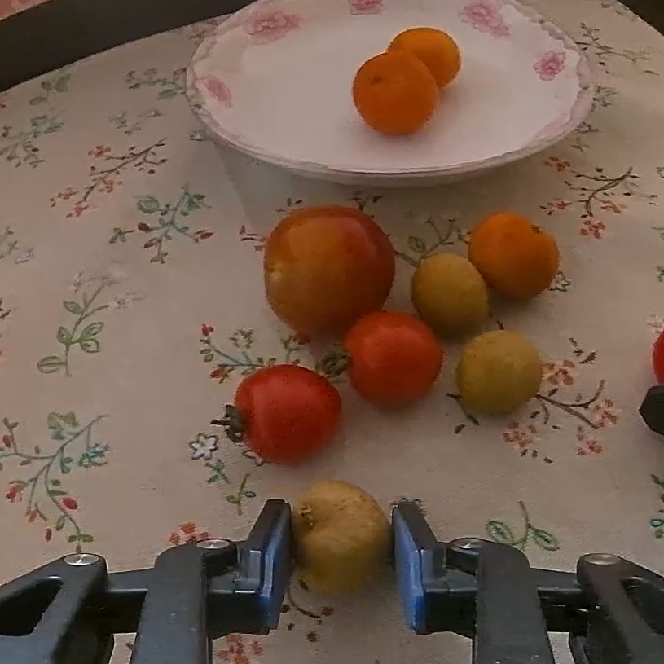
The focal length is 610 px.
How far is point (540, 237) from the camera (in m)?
0.197
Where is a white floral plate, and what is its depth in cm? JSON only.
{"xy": [283, 72], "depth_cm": 27.9}
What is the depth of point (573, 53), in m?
0.244
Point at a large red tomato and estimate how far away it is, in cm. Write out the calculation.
Pixel: (329, 267)
Opposite edges: (263, 272), (394, 272)
Apparent size = 394 − 263 = 131 px
Real size ≈ 4.2 cm
Distance from the camera = focal length × real size ÷ apparent size = 610 × 4.2 ÷ 131 = 19.6 cm
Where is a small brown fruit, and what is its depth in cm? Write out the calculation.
Pixel: (341, 534)
Opposite edges: (339, 480), (345, 593)
Apparent size = √((345 − 339)² + (593 − 480)²) = 113 px
Real size ≈ 2.8 cm
Distance from the camera = focal length × real size ÷ apparent size = 610 × 2.8 ÷ 113 = 15.1 cm
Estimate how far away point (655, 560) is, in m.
0.162
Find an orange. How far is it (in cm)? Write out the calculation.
Pixel: (512, 252)
Opposite edges: (487, 216), (543, 291)
Apparent size = √((543 − 487)² + (291 − 216)²) = 94 px
Real size ≈ 3.2 cm
Distance from the camera = focal length × real size ÷ apparent size = 610 × 3.2 ÷ 94 = 20.8 cm
